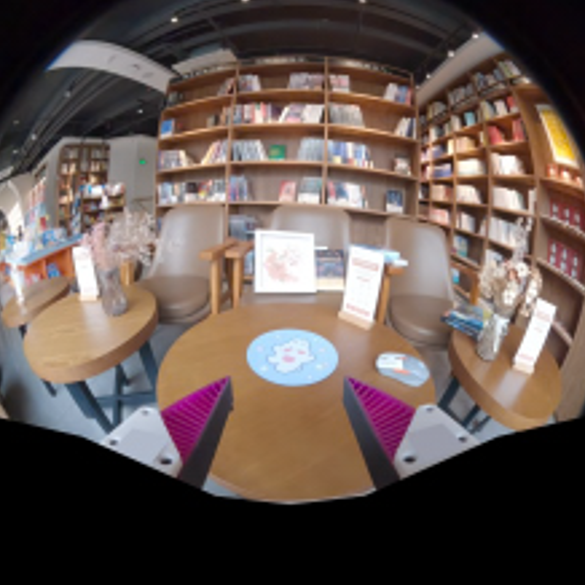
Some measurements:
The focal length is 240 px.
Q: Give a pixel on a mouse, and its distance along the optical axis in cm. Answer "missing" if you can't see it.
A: 401,368, 43.0 cm
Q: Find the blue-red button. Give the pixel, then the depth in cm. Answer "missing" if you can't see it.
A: missing
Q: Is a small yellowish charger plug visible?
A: No.
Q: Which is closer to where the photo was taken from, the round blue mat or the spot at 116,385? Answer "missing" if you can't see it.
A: round blue mat
